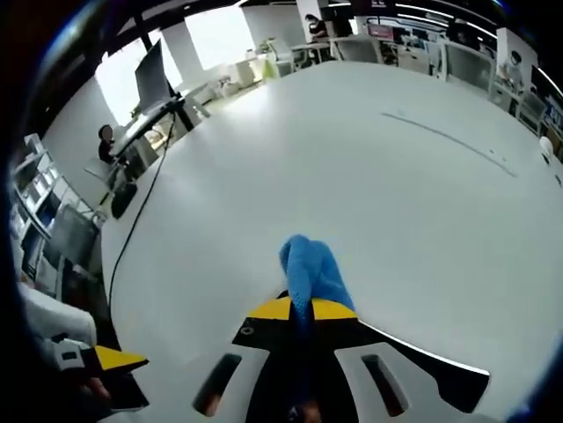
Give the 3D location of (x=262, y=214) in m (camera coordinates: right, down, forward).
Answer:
(-0.033, -0.002, 0.199)

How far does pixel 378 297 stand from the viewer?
0.127m

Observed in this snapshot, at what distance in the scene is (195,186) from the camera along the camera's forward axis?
0.860 feet

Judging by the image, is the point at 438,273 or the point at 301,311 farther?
the point at 438,273

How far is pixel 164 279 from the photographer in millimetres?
176

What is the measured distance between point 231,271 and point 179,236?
102mm

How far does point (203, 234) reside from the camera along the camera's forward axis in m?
0.201

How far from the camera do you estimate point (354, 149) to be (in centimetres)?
23.1

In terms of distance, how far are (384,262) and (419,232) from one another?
4.9cm

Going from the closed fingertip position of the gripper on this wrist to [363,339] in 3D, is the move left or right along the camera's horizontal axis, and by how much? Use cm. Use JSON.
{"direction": "right", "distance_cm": 1.9}

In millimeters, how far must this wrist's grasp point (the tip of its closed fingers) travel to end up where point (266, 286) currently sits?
43

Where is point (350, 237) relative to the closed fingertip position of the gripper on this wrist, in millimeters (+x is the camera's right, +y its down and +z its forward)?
(40, -36, 35)

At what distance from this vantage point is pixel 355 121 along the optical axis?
0.276m

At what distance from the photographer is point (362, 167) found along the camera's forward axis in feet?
0.684

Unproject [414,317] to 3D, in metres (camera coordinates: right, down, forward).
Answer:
(0.096, 0.081, 0.108)

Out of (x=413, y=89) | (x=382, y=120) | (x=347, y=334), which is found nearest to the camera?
(x=347, y=334)

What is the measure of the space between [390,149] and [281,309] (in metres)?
0.237

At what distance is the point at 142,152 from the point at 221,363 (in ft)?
7.432

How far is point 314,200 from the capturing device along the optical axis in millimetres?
195

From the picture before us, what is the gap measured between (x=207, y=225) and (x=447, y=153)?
0.352 metres

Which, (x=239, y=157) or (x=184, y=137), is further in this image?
(x=184, y=137)

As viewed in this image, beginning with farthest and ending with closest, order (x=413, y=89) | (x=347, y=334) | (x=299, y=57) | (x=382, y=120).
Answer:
1. (x=299, y=57)
2. (x=413, y=89)
3. (x=382, y=120)
4. (x=347, y=334)

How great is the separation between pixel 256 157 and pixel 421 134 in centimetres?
27.1

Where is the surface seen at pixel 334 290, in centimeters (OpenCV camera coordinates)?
(2.7, 4.8, 11.2)

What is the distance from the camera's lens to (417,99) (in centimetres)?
31.2

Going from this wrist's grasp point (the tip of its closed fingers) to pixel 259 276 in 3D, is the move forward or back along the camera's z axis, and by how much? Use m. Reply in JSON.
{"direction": "forward", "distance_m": 0.032}

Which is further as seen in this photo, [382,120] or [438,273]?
[382,120]
